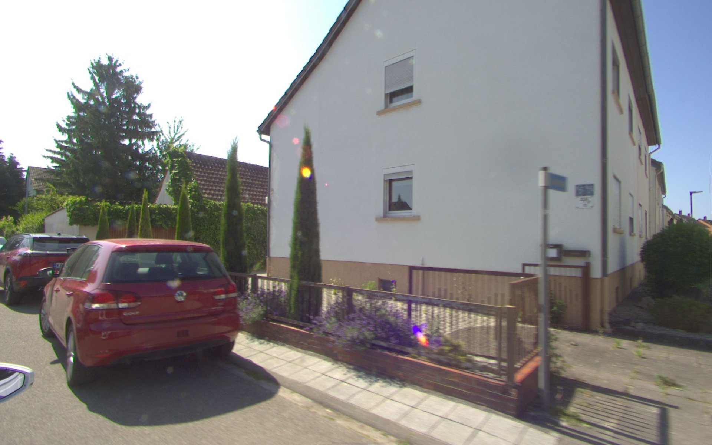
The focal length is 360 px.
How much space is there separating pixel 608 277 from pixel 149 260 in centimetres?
711

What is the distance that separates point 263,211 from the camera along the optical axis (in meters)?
17.8

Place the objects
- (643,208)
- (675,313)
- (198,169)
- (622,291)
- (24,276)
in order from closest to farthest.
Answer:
(675,313), (24,276), (622,291), (643,208), (198,169)

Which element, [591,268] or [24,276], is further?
[24,276]

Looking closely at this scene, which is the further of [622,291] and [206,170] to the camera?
[206,170]

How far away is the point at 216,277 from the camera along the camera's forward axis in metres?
4.24

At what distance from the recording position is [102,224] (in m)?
12.4

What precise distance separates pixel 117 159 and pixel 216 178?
27.6 m

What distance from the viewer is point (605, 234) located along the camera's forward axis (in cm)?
642

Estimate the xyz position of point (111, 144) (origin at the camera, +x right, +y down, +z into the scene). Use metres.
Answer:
(-24.14, -7.98, 35.80)

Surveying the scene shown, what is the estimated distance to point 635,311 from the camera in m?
7.28

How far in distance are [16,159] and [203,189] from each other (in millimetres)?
39386

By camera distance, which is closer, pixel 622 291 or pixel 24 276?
pixel 24 276

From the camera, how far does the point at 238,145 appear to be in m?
6.65

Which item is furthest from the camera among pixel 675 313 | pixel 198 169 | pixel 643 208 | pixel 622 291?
pixel 198 169

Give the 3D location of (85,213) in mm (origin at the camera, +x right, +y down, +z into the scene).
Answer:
(-9463, -523, 12737)

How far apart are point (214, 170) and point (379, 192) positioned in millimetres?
11802

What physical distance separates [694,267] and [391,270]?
648cm

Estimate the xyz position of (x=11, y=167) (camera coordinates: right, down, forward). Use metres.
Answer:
(-38.01, -6.61, 40.11)

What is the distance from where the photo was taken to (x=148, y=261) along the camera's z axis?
4.08 metres

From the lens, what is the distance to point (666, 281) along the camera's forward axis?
8.25m

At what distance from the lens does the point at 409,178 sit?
9432 millimetres

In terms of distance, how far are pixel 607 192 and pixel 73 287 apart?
26.2 ft
